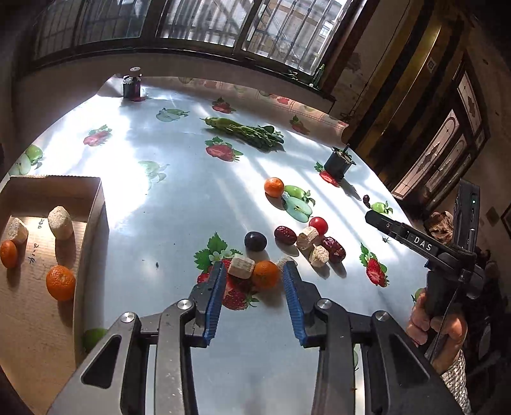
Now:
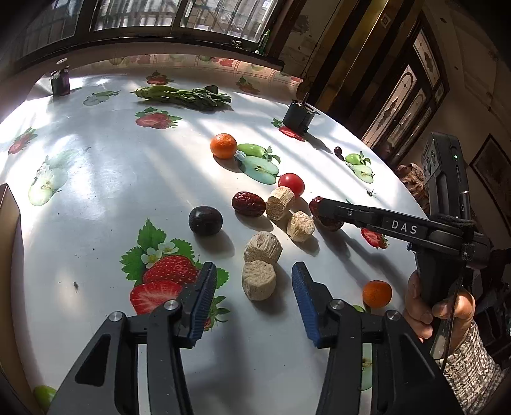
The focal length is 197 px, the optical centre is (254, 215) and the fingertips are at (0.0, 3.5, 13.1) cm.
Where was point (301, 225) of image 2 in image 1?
[319, 256]
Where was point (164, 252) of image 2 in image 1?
[225, 256]
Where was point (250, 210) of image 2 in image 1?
[285, 240]
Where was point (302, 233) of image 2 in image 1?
[319, 261]
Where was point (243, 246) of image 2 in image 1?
[276, 263]
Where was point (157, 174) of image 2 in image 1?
[223, 199]
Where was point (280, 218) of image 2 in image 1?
[305, 249]
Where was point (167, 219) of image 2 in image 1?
[229, 234]
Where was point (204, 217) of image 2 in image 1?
[255, 239]
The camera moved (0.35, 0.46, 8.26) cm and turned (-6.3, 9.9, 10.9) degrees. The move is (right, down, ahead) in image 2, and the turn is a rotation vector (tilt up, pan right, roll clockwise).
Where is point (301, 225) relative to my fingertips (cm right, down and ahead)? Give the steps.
Match in image 1: (319, 256)
Lens distortion: too large to triangulate
Estimated depth ≈ 18.6 cm
Right of the camera = (x - centre x) · depth / focal length = (301 - 254) · 18.6 / 197 = 4.4 cm
Down from the camera = (y - centre y) · depth / focal length = (225 - 215) · 18.6 / 197 = 0.9 cm
From the fingertips = (right, down, depth) - fingertips = (4.4, 0.9, 18.6) - (0.0, 3.5, 13.1) = (4.4, -2.6, 5.5) cm
Between the fingers? no
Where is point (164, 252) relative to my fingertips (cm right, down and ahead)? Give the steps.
Match in image 1: (225, 256)
Lens distortion: too large to triangulate
Estimated depth ≈ 13.8 cm
Right of the camera ≈ -6.9 cm
Down from the camera ≈ 2.9 cm
From the fingertips = (right, down, depth) - fingertips = (-6.9, 2.9, 13.8) - (0.0, 3.5, 13.1) = (-6.9, -0.6, 0.7) cm
Between the fingers? no
